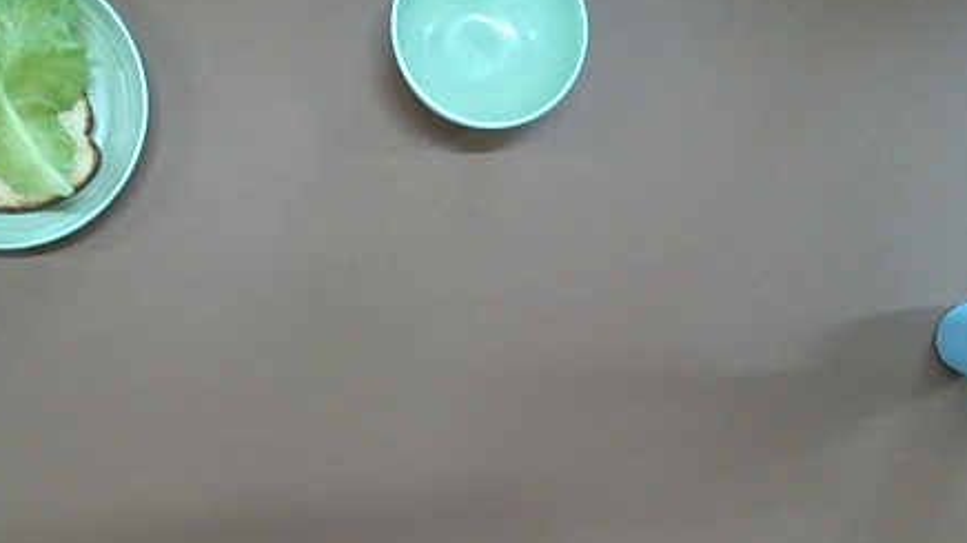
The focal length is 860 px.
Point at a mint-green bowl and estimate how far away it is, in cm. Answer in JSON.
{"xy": [486, 9], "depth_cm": 60.5}
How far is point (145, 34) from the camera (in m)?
0.605
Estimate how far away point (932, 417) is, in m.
0.674
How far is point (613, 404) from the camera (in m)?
0.649
